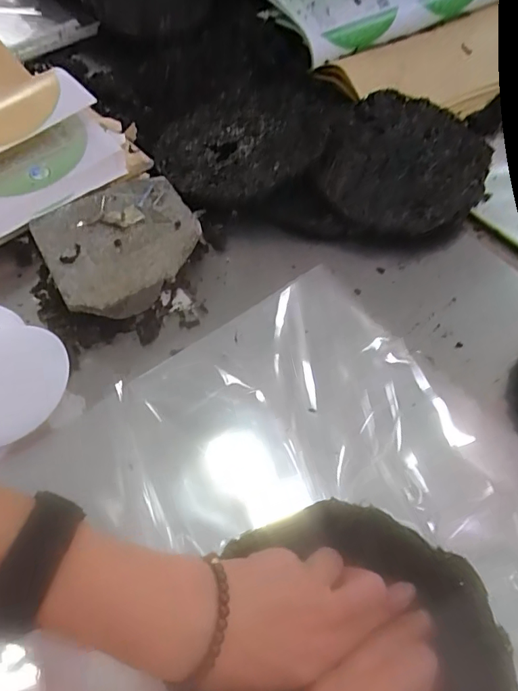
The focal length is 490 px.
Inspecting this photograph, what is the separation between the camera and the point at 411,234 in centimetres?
49.8

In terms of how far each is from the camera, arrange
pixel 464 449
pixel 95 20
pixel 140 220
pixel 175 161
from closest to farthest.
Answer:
pixel 464 449, pixel 140 220, pixel 175 161, pixel 95 20

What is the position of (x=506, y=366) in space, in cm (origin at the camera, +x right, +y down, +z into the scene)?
(21.4, 1.8, 42.6)

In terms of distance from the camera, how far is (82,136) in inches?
21.14

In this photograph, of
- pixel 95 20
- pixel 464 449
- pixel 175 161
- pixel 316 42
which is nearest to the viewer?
pixel 464 449

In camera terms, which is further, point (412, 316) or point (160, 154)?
point (160, 154)

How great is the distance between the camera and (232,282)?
0.49 metres

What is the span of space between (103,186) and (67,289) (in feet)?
0.45

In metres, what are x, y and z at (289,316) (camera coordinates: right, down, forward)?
(0.028, -0.027, 0.452)

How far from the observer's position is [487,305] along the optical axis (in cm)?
45.8

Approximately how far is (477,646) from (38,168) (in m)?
0.56

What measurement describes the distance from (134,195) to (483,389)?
1.276 feet

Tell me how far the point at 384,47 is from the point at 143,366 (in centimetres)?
55.3

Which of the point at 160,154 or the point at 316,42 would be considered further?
the point at 316,42

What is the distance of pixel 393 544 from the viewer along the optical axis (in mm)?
304

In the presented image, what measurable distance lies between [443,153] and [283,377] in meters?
0.32

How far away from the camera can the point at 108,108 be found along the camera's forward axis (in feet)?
2.08

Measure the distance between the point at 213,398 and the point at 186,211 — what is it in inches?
8.05

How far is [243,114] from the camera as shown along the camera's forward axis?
578mm

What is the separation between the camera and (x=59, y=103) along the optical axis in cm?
52.5

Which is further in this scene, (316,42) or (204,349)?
(316,42)

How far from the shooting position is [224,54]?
2.134ft

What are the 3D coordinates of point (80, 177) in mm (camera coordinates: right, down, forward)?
(-188, -176, 518)
